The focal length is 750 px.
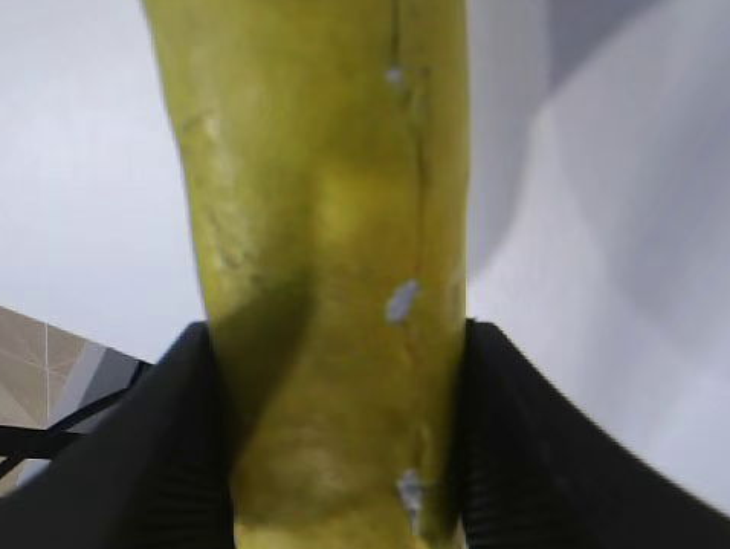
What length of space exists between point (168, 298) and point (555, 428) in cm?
14.3

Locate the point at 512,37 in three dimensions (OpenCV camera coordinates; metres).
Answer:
(0.028, -0.045, 0.141)

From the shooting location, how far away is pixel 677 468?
19.3cm

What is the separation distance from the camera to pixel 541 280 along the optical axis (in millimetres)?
171

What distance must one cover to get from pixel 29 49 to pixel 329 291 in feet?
0.395

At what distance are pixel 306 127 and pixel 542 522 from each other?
0.048 metres

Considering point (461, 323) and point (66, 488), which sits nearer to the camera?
point (66, 488)

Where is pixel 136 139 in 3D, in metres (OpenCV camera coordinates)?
(-0.055, -0.032, 0.178)

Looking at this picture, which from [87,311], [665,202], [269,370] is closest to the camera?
[269,370]

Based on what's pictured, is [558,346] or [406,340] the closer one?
[406,340]

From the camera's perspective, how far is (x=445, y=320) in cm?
10.0

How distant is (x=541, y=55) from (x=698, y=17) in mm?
27

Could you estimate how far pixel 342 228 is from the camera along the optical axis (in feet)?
0.292

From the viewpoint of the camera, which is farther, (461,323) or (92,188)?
(92,188)

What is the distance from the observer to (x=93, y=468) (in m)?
0.079

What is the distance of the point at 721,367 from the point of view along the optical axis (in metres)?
0.171

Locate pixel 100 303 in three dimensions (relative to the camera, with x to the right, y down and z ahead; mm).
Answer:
(-77, 8, 217)

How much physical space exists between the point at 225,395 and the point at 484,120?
0.080m

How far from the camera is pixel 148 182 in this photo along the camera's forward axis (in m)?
0.185

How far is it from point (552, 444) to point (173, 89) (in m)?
0.059

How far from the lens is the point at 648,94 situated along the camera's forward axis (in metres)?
0.140

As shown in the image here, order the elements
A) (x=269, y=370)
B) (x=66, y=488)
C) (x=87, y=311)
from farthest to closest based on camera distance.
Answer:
1. (x=87, y=311)
2. (x=269, y=370)
3. (x=66, y=488)

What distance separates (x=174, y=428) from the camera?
0.087 m
